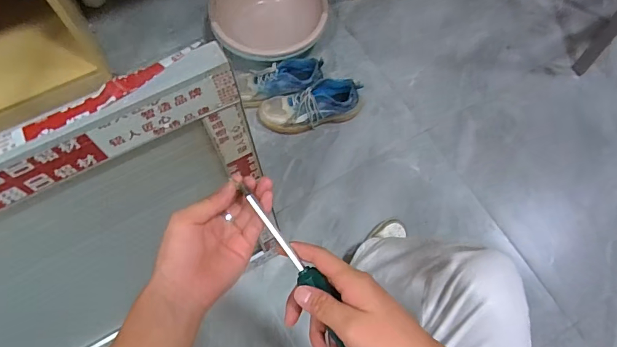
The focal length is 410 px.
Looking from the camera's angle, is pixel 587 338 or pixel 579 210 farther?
pixel 579 210

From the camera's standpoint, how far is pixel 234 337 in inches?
35.90

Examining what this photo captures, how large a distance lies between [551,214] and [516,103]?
0.329 metres

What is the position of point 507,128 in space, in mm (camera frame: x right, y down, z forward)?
(548, -124, 1137)

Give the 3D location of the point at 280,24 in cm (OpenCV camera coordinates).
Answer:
(-8.0, -42.5, 118.1)

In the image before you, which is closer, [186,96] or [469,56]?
[186,96]

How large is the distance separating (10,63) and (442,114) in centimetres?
116.0

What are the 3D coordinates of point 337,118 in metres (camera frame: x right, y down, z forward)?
(0.081, -0.152, 1.141)

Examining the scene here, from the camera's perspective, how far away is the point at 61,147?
0.391 meters

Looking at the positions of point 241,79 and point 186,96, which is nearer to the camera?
point 186,96

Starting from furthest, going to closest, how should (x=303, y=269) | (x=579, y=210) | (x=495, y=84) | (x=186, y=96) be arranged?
1. (x=495, y=84)
2. (x=579, y=210)
3. (x=186, y=96)
4. (x=303, y=269)

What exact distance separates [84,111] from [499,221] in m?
0.977

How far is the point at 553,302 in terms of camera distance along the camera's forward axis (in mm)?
974

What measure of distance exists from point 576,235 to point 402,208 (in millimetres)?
427

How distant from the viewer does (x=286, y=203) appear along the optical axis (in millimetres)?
1072

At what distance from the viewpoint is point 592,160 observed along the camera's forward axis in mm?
1107

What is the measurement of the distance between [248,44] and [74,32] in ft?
1.448

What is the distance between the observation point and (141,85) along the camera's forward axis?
0.399 meters

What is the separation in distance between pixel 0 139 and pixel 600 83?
1.414m

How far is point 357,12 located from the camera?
1.285 metres

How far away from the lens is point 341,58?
1.213 meters

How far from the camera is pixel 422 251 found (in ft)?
2.268

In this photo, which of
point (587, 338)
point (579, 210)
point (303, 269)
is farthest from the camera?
point (579, 210)
